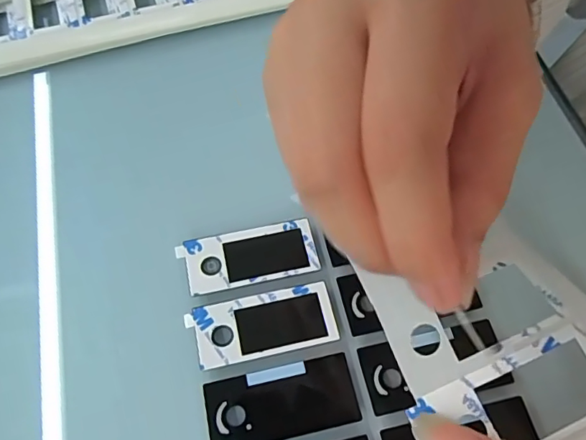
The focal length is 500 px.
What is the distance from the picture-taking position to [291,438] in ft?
0.64

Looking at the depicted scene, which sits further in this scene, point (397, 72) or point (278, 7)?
point (278, 7)

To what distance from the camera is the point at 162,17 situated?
0.30 meters

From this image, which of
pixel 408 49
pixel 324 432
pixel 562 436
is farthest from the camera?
pixel 324 432

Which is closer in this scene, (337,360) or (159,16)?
(337,360)

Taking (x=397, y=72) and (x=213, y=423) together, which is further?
(x=213, y=423)

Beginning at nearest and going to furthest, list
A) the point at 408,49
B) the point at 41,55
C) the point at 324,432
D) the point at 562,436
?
the point at 408,49, the point at 562,436, the point at 324,432, the point at 41,55

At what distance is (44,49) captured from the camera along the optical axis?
28.1 cm

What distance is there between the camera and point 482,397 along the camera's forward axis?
0.15m

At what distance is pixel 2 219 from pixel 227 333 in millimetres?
1115

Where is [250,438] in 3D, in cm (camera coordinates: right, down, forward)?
(-1.6, 8.5, 19.6)

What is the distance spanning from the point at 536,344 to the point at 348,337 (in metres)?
0.08

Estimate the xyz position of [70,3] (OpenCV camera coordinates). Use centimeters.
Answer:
(-13.0, -12.6, 29.4)

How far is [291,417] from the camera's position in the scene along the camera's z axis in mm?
200

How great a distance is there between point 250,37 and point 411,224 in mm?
236

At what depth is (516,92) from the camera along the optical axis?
139 mm

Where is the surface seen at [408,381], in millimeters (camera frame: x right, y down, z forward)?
(35, 49, 154)

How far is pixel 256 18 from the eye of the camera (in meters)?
0.31

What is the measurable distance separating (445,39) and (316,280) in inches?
5.30

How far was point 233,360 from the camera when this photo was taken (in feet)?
0.69

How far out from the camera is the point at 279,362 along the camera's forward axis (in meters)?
0.21

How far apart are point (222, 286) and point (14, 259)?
1.15 metres

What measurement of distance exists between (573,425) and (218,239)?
6.10 inches
